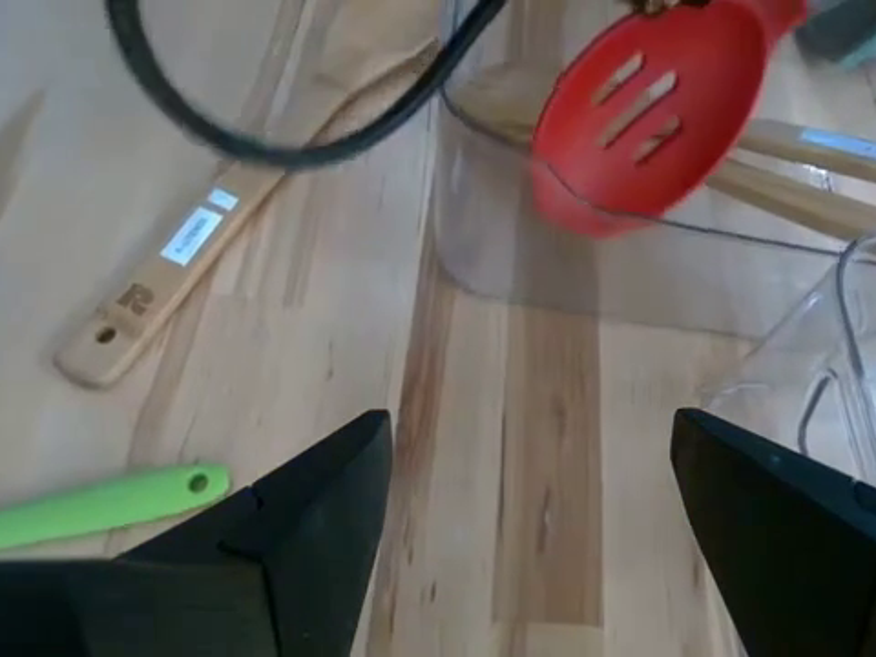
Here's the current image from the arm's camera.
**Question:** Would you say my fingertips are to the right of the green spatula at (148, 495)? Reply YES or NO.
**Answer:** YES

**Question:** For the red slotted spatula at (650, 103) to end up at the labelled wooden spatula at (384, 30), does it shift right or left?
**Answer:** left

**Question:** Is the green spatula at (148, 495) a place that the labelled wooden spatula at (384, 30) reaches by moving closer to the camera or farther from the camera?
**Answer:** closer

